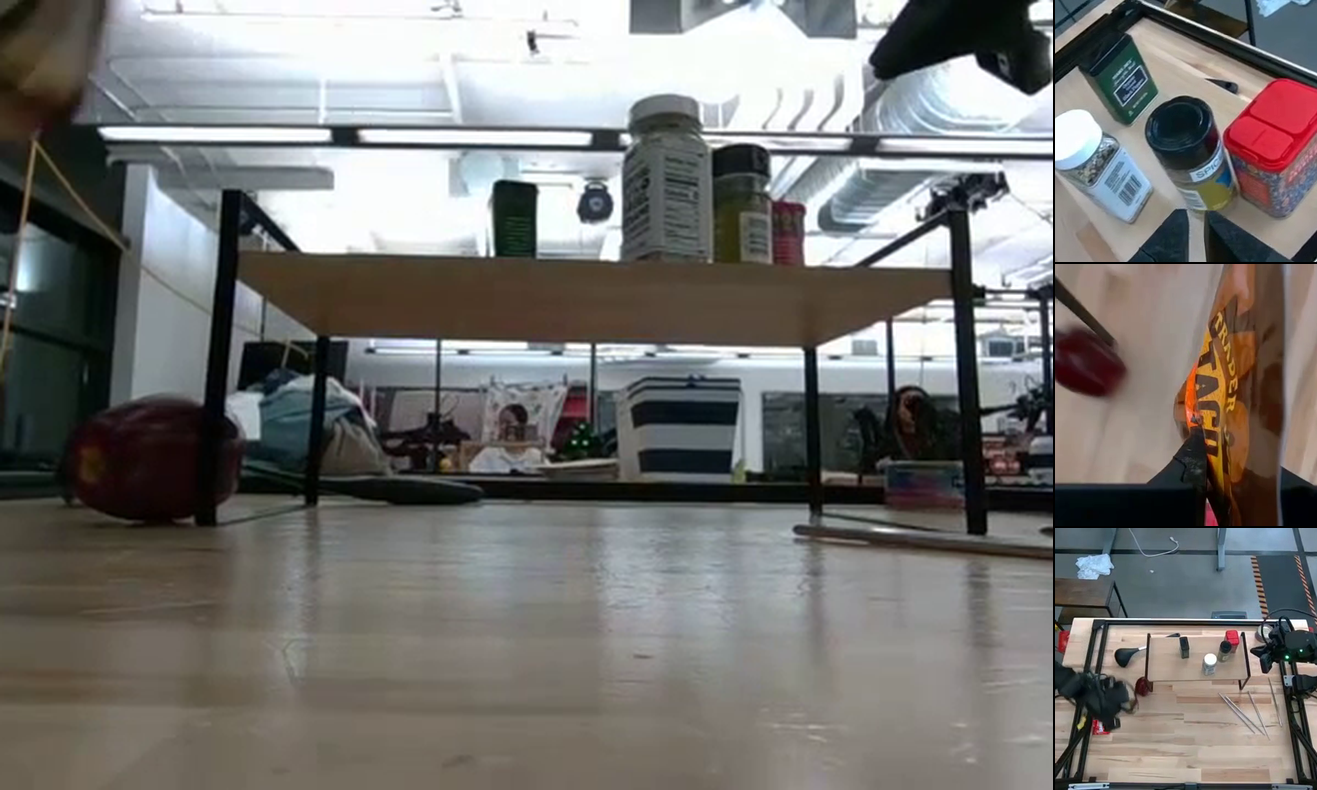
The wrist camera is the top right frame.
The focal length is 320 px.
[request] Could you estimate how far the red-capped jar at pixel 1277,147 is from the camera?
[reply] Approximately 0.190 meters.
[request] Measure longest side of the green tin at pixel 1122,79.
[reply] Approximately 0.086 meters.
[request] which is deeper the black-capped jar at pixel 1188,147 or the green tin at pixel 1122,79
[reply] The green tin.
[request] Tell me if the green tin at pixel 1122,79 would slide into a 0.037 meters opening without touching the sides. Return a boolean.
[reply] False
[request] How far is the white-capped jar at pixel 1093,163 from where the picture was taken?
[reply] Approximately 0.225 meters.
